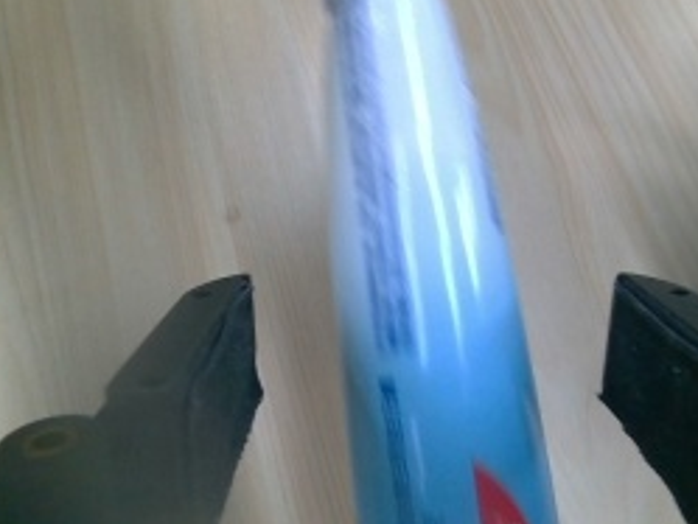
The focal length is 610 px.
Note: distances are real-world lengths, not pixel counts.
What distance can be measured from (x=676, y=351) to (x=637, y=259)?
0.456 feet

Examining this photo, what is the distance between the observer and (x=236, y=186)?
0.703 feet

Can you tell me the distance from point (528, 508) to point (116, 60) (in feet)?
0.700

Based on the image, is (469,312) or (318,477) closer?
(469,312)

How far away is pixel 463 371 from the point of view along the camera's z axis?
9.8 centimetres

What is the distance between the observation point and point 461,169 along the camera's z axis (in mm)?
104

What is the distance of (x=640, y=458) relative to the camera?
0.181 metres

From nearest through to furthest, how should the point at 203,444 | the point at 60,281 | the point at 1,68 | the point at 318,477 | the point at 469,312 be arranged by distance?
the point at 203,444 → the point at 469,312 → the point at 318,477 → the point at 60,281 → the point at 1,68

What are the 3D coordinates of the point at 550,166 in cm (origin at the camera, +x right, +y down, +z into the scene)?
(7.4, -3.5, 22.0)

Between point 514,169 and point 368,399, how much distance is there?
0.142 meters

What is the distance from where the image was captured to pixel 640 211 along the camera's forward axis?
214 millimetres

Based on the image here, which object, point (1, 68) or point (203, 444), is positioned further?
point (1, 68)

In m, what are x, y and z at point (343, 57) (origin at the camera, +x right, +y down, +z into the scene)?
(-0.001, -0.037, 0.111)

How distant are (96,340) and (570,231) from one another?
16.1 cm

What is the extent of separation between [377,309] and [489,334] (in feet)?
0.063

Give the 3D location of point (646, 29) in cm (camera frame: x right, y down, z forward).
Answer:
(12.2, -9.6, 24.6)

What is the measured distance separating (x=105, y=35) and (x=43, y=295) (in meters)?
0.106

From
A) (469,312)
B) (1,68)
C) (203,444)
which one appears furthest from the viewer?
(1,68)

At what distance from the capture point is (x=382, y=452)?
100 millimetres

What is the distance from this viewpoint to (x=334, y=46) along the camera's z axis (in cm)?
11.3

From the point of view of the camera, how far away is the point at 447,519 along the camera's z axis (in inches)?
3.76

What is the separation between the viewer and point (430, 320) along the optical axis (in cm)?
9.9

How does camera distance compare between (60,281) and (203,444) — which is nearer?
(203,444)
